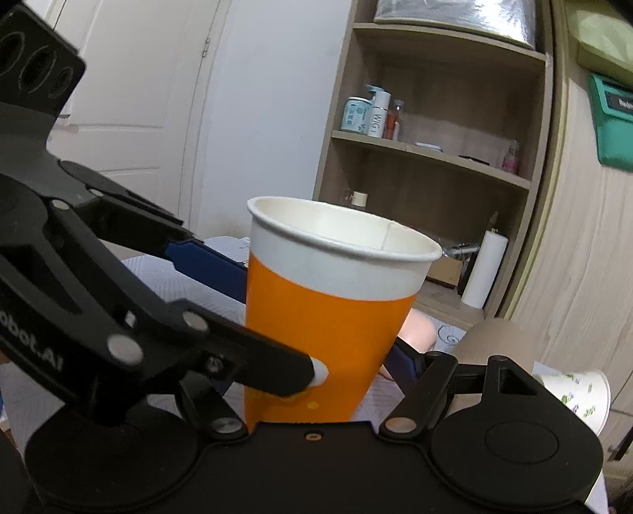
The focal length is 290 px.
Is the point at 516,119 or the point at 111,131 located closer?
the point at 516,119

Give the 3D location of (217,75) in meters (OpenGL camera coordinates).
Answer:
(-0.472, 0.989, -1.163)

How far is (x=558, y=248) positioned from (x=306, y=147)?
0.928 metres

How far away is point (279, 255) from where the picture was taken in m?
0.087

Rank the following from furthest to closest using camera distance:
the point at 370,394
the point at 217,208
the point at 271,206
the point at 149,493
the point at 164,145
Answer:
the point at 217,208 > the point at 164,145 > the point at 370,394 > the point at 271,206 > the point at 149,493

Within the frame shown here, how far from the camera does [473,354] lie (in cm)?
16.7

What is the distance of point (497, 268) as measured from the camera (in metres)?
0.583

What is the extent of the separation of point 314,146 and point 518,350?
103.5 centimetres

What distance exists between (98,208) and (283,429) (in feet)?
0.381

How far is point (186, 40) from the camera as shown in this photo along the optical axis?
0.930 meters

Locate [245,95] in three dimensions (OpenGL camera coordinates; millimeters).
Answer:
(-301, 802, -1125)

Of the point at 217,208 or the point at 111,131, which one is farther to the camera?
the point at 217,208

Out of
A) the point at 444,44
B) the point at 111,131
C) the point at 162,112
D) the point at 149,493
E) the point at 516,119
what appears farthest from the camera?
the point at 162,112

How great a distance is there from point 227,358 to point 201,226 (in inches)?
59.29

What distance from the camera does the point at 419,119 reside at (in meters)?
0.768

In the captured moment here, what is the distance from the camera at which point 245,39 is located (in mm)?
1039

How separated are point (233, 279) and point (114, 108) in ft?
3.964

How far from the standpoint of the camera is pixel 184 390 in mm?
70

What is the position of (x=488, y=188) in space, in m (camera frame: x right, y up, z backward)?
(0.508, 0.247, -0.717)

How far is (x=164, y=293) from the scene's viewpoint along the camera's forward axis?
286mm

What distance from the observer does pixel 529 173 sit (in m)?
0.479

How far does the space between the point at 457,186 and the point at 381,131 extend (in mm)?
304

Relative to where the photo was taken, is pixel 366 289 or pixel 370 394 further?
pixel 370 394
